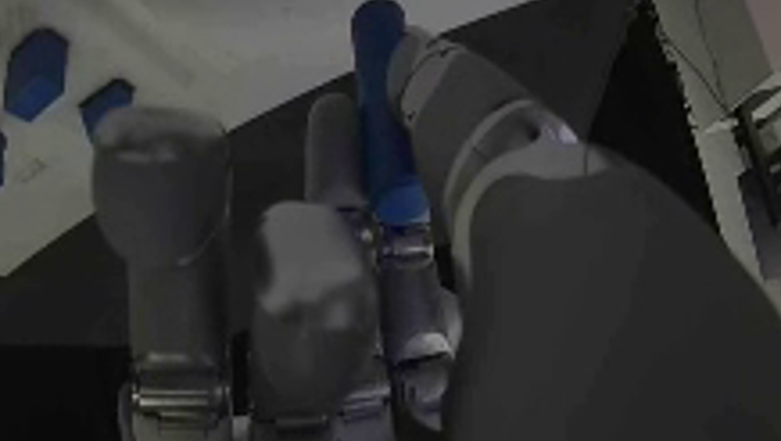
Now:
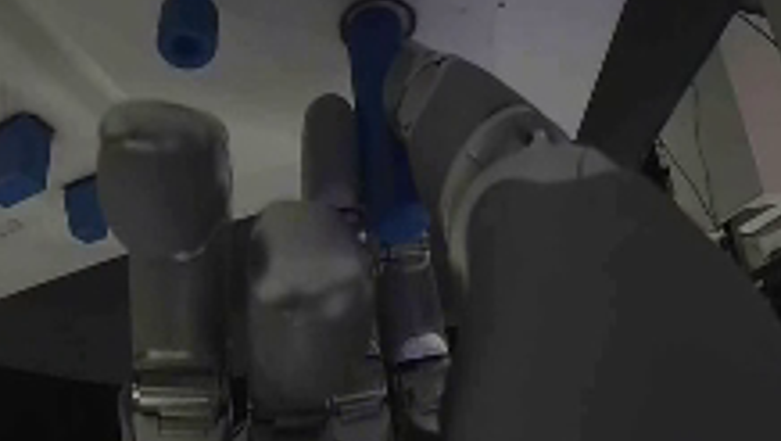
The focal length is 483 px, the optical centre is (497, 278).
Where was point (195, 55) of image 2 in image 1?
out of view
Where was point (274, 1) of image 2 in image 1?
out of view
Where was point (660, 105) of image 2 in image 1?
out of view
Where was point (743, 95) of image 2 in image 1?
out of view
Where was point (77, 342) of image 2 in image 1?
[106, 297]
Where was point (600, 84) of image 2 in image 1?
out of view
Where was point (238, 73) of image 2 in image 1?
out of view
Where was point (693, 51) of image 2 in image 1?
out of view
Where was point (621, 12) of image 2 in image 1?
out of view
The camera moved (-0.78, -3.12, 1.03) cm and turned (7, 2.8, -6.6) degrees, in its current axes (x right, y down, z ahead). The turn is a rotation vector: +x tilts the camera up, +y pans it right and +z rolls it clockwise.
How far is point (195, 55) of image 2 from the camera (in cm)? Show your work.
Match in image 1: out of view, so can't triangulate
Depth: about 8.8 cm
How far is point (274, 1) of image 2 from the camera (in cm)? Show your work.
Match in image 1: out of view, so can't triangulate
Depth: about 10.9 cm
